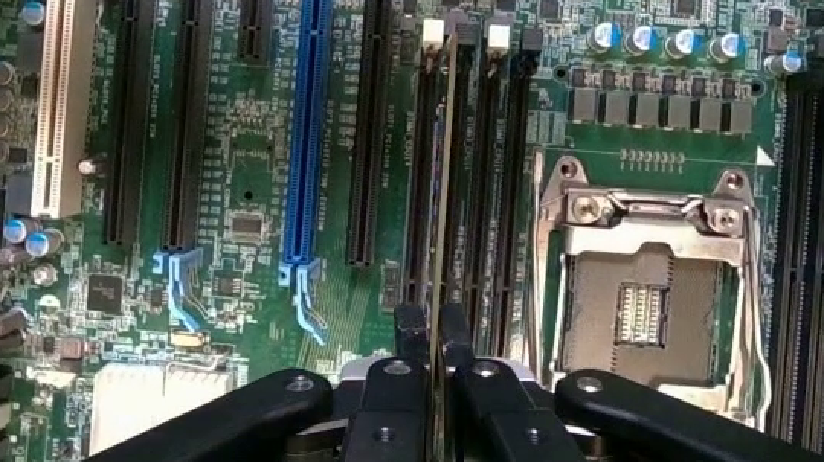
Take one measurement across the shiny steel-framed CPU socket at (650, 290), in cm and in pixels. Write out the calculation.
Actual span ~ 6.7 cm
Endpoints: (559, 284), (761, 299)
Span in pixels = sqrt((761 - 559)**2 + (299 - 284)**2) = 203 px
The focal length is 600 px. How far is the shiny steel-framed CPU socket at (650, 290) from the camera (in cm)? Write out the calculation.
Distance = focal length * actual span / span in pixels = 600 * 6.7 / 203 = 19.8 cm
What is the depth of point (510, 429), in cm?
8.8
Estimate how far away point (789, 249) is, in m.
0.194
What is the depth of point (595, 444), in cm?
9.9
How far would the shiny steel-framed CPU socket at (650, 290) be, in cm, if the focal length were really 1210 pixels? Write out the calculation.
Distance = focal length * actual span / span in pixels = 1210 * 6.7 / 203 = 39.9 cm
